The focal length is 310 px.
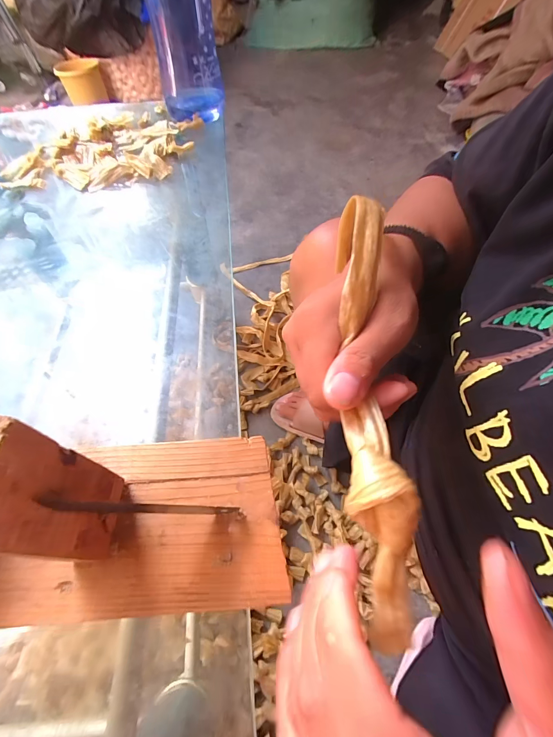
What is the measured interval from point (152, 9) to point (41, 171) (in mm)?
281

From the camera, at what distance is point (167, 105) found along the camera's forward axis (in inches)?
20.74

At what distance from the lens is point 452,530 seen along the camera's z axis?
0.858 feet

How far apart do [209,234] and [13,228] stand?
0.259m

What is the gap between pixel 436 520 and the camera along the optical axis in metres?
0.284

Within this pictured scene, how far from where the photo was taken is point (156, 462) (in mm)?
197

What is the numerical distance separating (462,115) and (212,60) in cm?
149.5

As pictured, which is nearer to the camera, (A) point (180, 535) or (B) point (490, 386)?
(A) point (180, 535)

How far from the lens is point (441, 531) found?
0.277 metres

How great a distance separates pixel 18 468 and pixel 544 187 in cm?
30.2

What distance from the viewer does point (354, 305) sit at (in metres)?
0.161

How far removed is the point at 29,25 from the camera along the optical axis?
1.226m

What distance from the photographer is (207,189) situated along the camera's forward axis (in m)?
0.429

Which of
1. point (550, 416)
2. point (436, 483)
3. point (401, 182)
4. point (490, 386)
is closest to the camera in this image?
point (550, 416)

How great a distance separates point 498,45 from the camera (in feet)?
5.023

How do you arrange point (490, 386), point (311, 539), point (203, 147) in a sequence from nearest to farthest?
point (490, 386) < point (203, 147) < point (311, 539)

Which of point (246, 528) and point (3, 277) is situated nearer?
point (246, 528)

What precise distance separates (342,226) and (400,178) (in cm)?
130.9

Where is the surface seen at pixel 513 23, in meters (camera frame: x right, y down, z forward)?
(1.128, -1.652, 1.460)

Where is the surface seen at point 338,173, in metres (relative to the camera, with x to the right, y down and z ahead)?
(0.263, -0.844, 1.316)

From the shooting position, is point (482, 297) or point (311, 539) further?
point (311, 539)

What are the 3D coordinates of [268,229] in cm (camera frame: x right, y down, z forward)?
(-3.3, -50.1, 109.7)

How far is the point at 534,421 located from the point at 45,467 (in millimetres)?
243
